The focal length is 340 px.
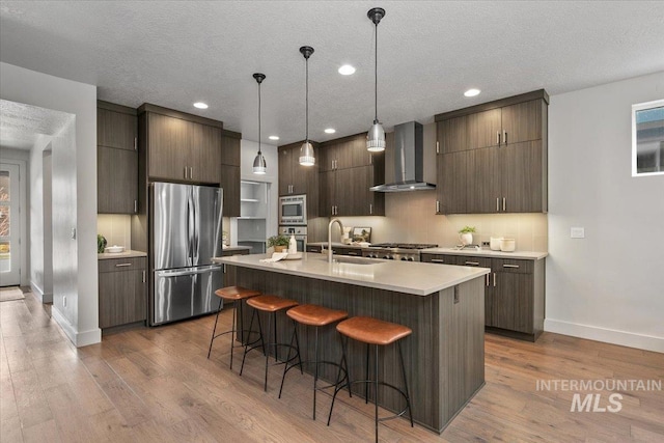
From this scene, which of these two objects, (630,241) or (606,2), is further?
(630,241)

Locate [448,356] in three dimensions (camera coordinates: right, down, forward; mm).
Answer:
(749, 865, 2174)

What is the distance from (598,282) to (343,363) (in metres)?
2.98

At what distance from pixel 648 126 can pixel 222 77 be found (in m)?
4.31

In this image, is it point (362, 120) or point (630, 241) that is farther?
point (362, 120)

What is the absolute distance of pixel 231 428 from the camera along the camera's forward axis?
6.92 feet

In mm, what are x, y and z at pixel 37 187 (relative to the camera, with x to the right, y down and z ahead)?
(-5090, -593, 5863)

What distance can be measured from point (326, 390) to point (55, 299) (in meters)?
4.15

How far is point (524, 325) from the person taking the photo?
11.8ft

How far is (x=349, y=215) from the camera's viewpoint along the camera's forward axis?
223 inches

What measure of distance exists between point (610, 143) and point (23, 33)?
17.7ft

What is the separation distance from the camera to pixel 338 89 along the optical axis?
12.2ft

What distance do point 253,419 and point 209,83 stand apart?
10.2ft

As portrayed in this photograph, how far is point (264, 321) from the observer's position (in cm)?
337

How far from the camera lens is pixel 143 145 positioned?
4242 millimetres

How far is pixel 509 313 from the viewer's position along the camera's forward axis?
3.70 m

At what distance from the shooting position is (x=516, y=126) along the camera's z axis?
12.8 ft

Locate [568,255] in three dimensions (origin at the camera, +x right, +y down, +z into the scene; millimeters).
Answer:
(2660, 386, 3818)

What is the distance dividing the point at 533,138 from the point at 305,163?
260 cm

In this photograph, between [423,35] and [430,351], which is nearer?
[430,351]

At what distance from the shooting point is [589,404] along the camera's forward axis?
238 centimetres

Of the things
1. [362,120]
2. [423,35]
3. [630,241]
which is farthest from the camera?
[362,120]

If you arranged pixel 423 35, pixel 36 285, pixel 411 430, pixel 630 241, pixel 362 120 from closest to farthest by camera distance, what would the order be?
pixel 411 430 → pixel 423 35 → pixel 630 241 → pixel 362 120 → pixel 36 285
